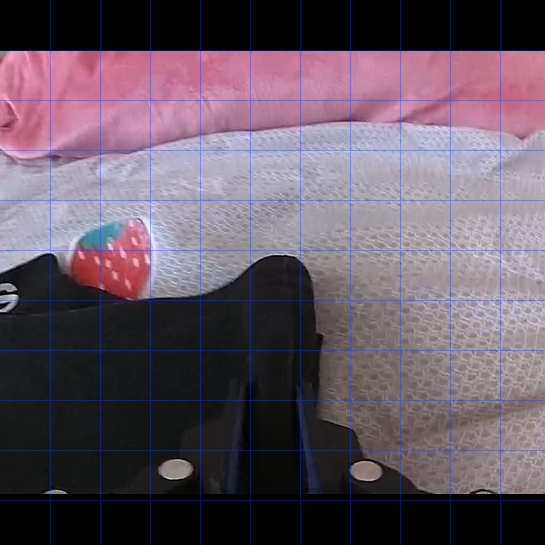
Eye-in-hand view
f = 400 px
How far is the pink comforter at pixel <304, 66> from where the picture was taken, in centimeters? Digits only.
23.9
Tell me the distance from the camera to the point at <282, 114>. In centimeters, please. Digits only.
26.3
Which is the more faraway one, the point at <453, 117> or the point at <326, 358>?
point at <453, 117>
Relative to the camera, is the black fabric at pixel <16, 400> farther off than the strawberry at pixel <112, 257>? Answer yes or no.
No.
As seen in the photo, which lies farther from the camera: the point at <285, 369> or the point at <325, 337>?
point at <325, 337>
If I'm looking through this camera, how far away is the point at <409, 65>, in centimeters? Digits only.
23.5
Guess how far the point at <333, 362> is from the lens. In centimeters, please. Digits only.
14.4
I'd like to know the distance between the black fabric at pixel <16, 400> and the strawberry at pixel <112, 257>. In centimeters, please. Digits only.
9.2
